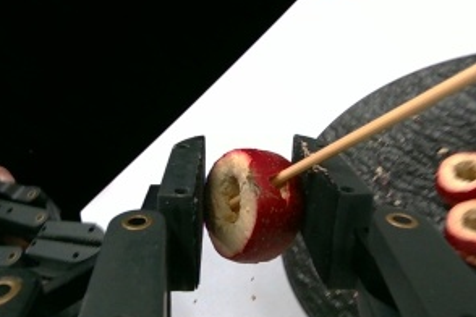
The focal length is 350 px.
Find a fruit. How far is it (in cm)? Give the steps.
Location: (255, 209)
Opposite edges: (253, 149), (253, 262)
Apparent size = 262 - 149 = 113 px
Actual size ≈ 3.0 cm
Depth = focal length * actual size / apparent size = 350 * 3.0 / 113 = 9.3 cm
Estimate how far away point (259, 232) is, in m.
0.09
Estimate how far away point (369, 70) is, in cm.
33.4
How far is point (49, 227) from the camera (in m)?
0.17
